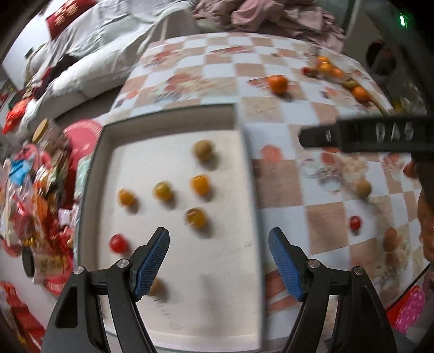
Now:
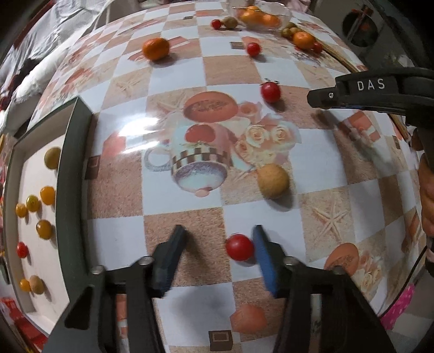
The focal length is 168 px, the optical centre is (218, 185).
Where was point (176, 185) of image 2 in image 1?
[321, 187]
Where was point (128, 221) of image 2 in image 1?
[294, 210]
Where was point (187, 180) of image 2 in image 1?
[327, 185]
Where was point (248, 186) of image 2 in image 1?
[351, 191]
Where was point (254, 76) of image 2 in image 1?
hidden
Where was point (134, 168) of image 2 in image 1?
[293, 174]
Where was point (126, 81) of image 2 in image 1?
[260, 104]
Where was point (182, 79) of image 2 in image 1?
[305, 117]
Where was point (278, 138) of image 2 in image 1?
[361, 166]
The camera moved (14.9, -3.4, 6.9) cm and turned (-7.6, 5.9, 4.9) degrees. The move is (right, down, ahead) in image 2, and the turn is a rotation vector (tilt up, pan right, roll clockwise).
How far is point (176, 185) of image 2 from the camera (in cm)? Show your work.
Match in image 1: (321, 187)
Lens distortion: too large to triangulate
Estimated depth ≈ 13.3 cm
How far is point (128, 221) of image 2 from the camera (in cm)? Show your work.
Match in image 1: (294, 210)
Lens distortion: too large to triangulate
Estimated depth ≈ 12.6 cm
